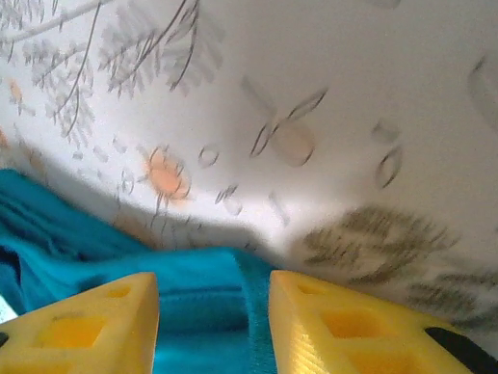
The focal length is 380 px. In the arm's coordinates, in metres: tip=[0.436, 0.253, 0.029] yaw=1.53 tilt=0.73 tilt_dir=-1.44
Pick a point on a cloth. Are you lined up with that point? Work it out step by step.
Cloth: pixel (41, 250)
Going straight down, the gripper lands at: (239, 265)
Error right in the picture ≈ -0.091 m
Error up in the picture ≈ -0.042 m, ignoring height (the point only appears above the landing spot because of the viewpoint)
Picture right, in the arm's axes = (cos(yaw), sin(yaw)) = (cos(1.53), sin(1.53)) = (0.041, 0.999)
Picture up, in the arm's axes = (-sin(yaw), cos(yaw)) = (-0.999, 0.041)
Move = error right × picture right + error up × picture up = -0.091 × (0.041, 0.999) + (-0.042) × (-0.999, 0.041) = (0.038, -0.093) m
Target = tip + move = (0.436, 0.253) + (0.038, -0.093) = (0.474, 0.160) m
Length of the move = √(0.038² + (-0.093)²) = 0.100 m
Lined up (within 0.02 m)? 0.100 ≥ 0.02, so no
